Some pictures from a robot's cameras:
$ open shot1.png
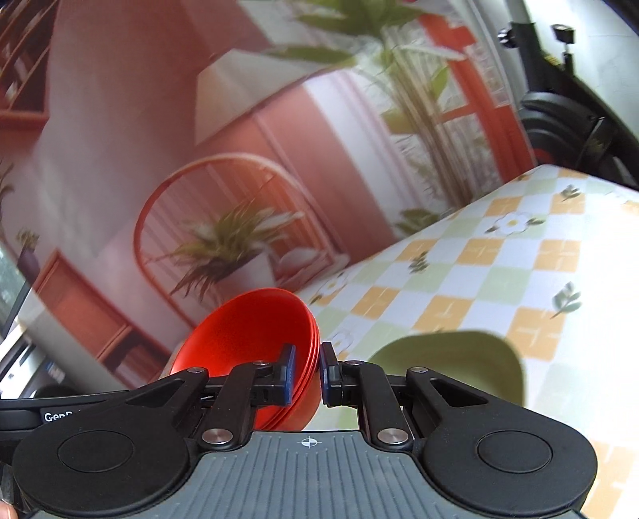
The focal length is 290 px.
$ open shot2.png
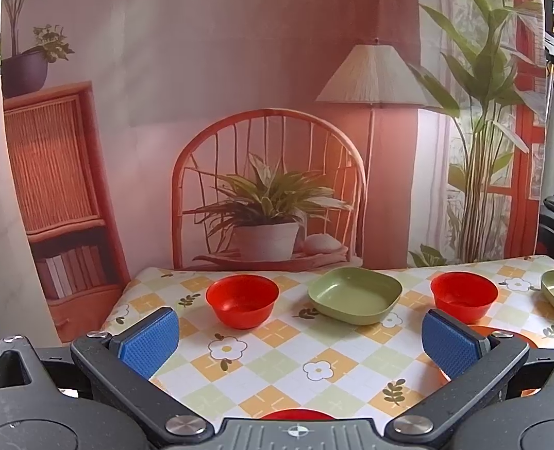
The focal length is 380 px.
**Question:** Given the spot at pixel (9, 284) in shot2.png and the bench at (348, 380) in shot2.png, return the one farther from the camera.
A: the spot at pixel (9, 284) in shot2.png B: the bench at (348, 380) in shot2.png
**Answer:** A

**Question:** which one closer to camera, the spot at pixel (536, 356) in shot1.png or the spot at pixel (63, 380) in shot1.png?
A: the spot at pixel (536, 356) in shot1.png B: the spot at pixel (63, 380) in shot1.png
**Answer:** A

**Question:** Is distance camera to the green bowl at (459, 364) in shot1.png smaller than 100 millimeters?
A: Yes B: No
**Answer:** B

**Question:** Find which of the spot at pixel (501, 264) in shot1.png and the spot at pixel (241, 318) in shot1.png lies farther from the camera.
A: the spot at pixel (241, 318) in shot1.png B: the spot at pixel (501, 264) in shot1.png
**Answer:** B

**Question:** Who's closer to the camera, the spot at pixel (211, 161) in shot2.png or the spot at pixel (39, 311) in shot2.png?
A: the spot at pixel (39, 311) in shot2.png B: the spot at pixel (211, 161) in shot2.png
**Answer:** B

